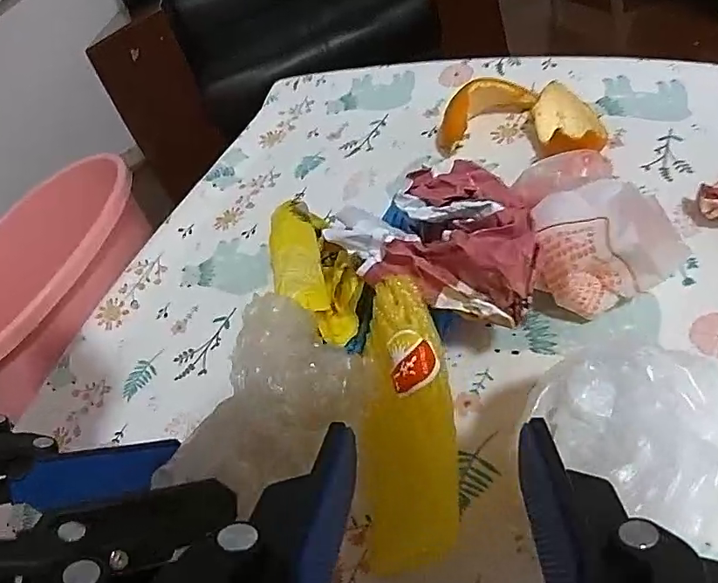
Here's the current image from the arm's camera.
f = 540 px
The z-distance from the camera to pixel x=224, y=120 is 1088 mm.
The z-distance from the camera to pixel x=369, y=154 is 317 mm.
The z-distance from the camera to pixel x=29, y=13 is 1337 mm.
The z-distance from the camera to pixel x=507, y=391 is 180 mm.
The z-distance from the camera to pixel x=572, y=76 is 289 mm.
